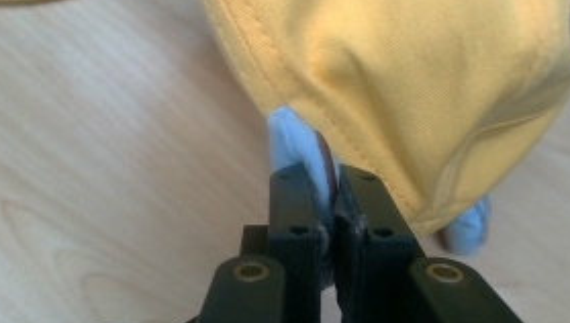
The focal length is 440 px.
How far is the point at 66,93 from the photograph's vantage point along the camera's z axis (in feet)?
0.679

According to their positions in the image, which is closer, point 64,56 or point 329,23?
point 329,23

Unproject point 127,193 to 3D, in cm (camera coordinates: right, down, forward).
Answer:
(-6.9, 1.4, 19.2)

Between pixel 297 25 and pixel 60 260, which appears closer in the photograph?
pixel 297 25

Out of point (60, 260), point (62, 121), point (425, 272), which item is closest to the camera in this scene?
point (425, 272)

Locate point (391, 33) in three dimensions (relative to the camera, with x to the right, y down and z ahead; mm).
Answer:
(34, -41, 145)

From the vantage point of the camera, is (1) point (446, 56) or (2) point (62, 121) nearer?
(1) point (446, 56)

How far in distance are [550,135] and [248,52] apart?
22.5cm

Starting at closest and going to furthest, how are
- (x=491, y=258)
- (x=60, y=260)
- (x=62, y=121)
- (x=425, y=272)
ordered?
1. (x=425, y=272)
2. (x=60, y=260)
3. (x=62, y=121)
4. (x=491, y=258)

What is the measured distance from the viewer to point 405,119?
148 millimetres

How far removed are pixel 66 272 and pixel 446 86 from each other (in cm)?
15.8

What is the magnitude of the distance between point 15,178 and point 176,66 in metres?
0.093

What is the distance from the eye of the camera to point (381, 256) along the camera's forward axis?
0.078 metres

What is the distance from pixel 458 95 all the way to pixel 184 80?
134mm

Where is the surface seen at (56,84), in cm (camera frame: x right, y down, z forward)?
(-10.8, -3.6, 20.8)

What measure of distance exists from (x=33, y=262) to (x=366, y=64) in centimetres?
14.6

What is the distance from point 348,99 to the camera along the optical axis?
5.52 inches

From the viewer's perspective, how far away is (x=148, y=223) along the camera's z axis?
0.189m

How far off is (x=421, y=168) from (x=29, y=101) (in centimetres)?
17.3

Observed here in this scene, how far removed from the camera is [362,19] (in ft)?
0.473

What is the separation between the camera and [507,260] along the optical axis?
0.225 m

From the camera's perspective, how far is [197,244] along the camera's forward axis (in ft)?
0.625

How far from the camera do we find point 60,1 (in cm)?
23.0
